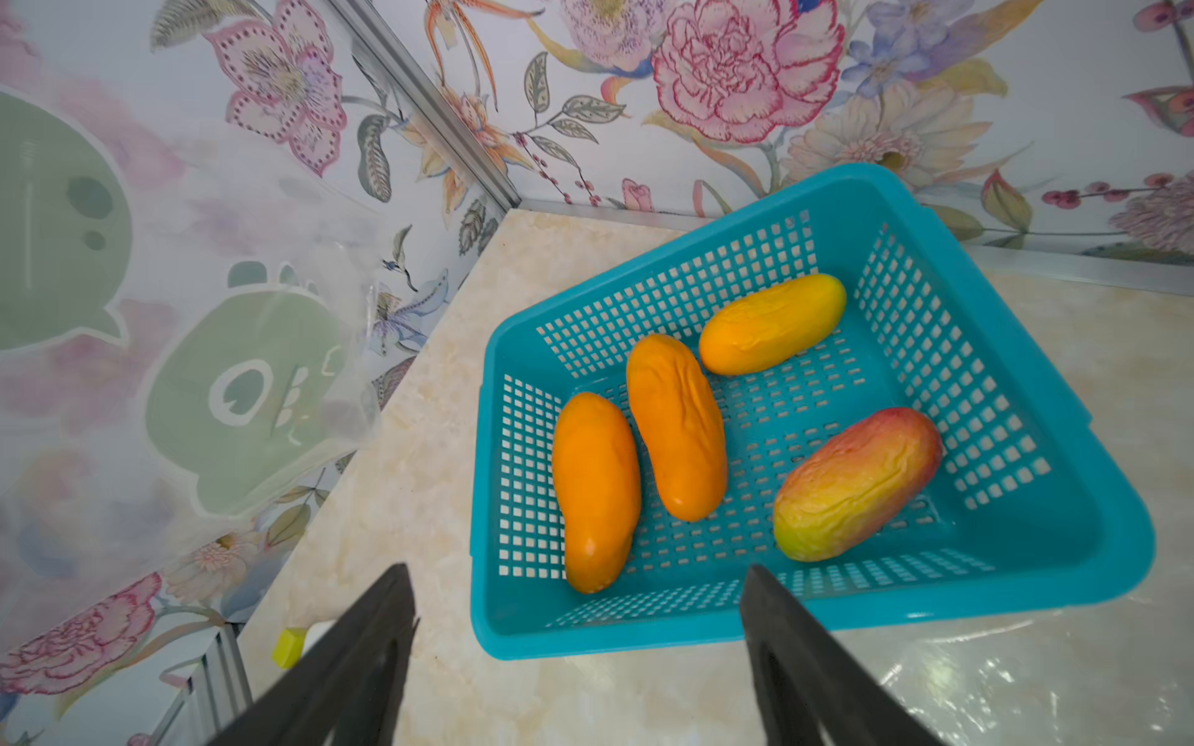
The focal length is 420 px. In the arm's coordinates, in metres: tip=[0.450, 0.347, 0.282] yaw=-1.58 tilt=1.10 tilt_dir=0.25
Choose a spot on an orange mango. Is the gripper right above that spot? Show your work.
Orange mango: pixel (594, 457)
Going straight down, the gripper lands at: (730, 626)
Gap right in the picture ≈ -0.097 m
Gap up in the picture ≈ 0.115 m
Picture right, in the arm's axes = (cos(yaw), sin(yaw)) = (cos(-1.58), sin(-1.58)) = (-0.009, -1.000)
Picture up, in the arm's axes = (-sin(yaw), cos(yaw)) = (1.000, -0.009)
Move = gap right * picture right + gap up * picture up = -0.097 * (-0.009, -1.000) + 0.115 * (1.000, -0.009) = (0.116, 0.096) m
Goal = tip + move = (0.450, 0.347) + (0.116, 0.096) = (0.566, 0.443) m
Length of the move = sqrt(0.116^2 + 0.096^2) = 0.151 m
Lined up (within 0.02 m)? 0.151 >= 0.02, so no
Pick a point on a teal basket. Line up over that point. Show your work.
Teal basket: pixel (1026, 529)
Going straight down, the gripper lands at: (730, 626)
Gap right in the picture ≈ 0.147 m
Gap up in the picture ≈ 0.040 m
Picture right, in the arm's axes = (cos(yaw), sin(yaw)) = (cos(-1.58), sin(-1.58)) = (-0.009, -1.000)
Picture up, in the arm's axes = (-sin(yaw), cos(yaw)) = (1.000, -0.009)
Move = gap right * picture right + gap up * picture up = 0.147 * (-0.009, -1.000) + 0.040 * (1.000, -0.009) = (0.039, -0.147) m
Goal = tip + move = (0.450, 0.347) + (0.039, -0.147) = (0.489, 0.200) m
Length of the move = sqrt(0.039^2 + (-0.147)^2) = 0.152 m
Already lined up (within 0.02 m)? 0.152 >= 0.02, so no
